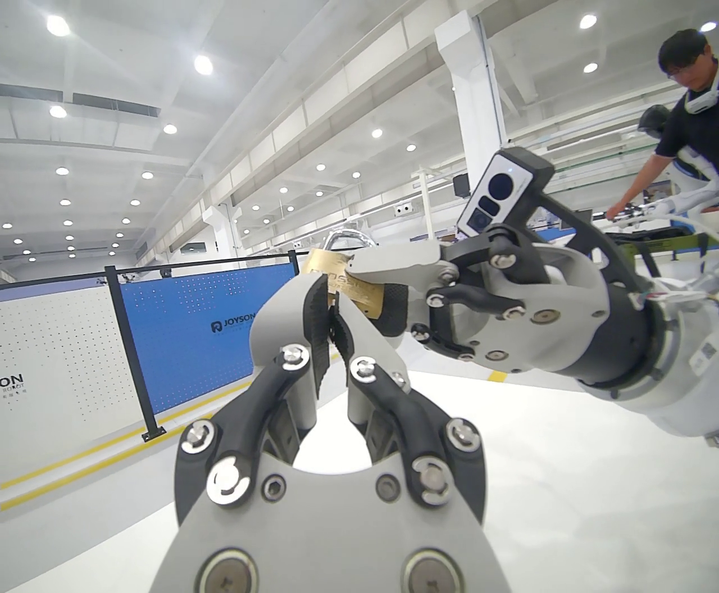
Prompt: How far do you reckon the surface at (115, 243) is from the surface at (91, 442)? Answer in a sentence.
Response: The surface at (115, 243) and the surface at (91, 442) are 8.34 meters apart.

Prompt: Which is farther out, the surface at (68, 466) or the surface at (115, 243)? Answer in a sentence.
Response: Measured from the camera, the farther of the surface at (68, 466) and the surface at (115, 243) is the surface at (115, 243).

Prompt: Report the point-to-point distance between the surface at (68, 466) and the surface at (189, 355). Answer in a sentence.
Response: The surface at (68, 466) and the surface at (189, 355) sit about 0.92 meters from each other.

